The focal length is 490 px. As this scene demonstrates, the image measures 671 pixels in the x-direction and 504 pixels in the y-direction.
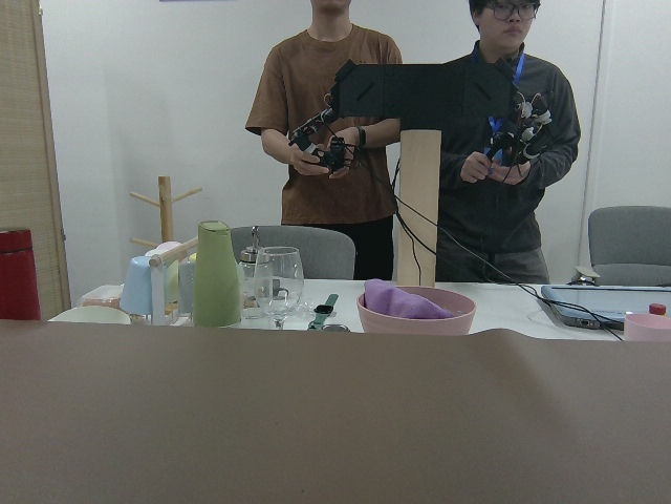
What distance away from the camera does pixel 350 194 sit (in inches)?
62.57

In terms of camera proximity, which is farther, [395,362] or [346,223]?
[346,223]

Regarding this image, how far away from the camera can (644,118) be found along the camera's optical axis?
2.36 meters

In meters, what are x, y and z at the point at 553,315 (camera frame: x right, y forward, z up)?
(0.466, 1.048, -0.130)

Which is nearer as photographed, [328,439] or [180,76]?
[328,439]

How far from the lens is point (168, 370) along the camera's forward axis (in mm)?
534

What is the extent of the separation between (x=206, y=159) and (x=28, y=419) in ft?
7.25

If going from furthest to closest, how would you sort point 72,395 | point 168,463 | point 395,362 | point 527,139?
point 527,139 → point 395,362 → point 72,395 → point 168,463

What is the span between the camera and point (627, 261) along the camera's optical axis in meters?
2.08

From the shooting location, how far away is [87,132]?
2.50 meters

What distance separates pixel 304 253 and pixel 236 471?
103.7cm

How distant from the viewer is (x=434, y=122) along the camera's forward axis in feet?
3.81

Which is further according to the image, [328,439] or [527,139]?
[527,139]

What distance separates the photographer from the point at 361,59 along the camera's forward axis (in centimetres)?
160.7

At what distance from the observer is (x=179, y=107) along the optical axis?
8.083 ft

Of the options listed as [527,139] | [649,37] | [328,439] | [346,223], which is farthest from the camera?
[649,37]

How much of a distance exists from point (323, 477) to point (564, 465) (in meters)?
0.18

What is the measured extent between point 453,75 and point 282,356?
2.782 ft

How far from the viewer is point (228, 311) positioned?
0.72m

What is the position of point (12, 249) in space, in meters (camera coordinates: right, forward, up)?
(-0.470, 0.704, 0.008)

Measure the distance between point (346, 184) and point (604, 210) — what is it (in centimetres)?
121.6

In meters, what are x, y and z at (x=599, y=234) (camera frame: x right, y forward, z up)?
(1.124, 2.085, 0.087)

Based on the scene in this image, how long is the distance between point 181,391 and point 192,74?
227.4 centimetres
